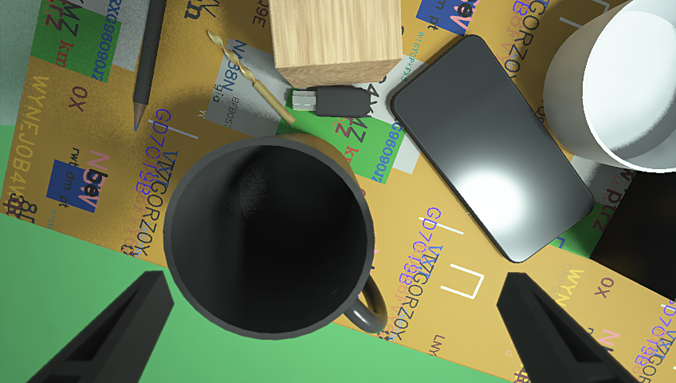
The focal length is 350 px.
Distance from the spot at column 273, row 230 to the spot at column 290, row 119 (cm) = 7.6 cm
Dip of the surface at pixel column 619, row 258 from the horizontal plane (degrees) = 90 degrees
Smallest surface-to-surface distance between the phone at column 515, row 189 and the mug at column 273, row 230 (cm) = 4.2 cm
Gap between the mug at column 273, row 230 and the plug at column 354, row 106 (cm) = 1.3 cm
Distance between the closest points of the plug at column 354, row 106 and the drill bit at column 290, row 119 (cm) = 0.3 cm
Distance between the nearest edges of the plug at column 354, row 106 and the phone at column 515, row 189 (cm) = 1.4 cm
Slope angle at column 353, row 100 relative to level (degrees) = 0 degrees
